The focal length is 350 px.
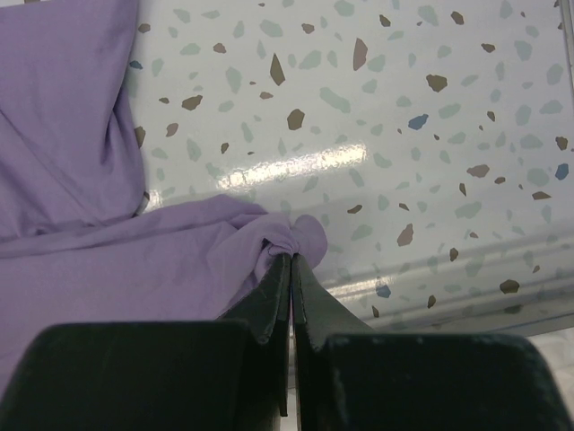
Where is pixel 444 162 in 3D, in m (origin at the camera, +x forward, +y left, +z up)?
(0.321, -0.137, 0.054)

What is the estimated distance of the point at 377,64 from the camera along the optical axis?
311mm

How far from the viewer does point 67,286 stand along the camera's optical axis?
0.285 meters

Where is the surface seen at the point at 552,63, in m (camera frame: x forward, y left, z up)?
(0.317, -0.236, 0.143)

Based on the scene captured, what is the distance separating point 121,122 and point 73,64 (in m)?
0.063

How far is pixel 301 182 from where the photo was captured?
12.47 inches

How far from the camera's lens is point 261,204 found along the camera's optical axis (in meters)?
0.316

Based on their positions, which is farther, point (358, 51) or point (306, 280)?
point (358, 51)

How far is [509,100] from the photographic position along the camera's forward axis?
31.9 centimetres

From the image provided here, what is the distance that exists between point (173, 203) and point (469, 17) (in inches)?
12.25

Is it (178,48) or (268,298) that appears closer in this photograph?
(268,298)

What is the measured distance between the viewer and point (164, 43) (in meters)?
0.301

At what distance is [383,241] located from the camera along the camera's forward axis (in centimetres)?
32.4

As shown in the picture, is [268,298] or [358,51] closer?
[268,298]

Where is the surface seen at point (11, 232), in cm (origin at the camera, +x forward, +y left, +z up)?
(28.8, 23.4, -0.9)

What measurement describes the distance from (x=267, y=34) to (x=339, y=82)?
7.4cm

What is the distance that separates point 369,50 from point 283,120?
0.098 metres

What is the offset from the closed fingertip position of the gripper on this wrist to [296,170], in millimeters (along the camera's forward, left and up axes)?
(166, -3, 63)

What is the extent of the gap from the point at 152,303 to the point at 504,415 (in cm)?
30.3

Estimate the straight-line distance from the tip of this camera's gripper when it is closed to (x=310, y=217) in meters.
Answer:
0.167

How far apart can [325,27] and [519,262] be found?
0.281 metres

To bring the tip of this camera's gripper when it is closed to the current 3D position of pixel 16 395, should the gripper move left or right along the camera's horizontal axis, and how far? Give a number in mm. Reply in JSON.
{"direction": "left", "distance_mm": 23}

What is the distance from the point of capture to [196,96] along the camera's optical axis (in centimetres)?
30.6

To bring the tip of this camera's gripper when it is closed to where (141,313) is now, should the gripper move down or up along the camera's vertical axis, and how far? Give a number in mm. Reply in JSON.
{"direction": "down", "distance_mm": 60}

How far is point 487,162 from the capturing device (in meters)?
0.322
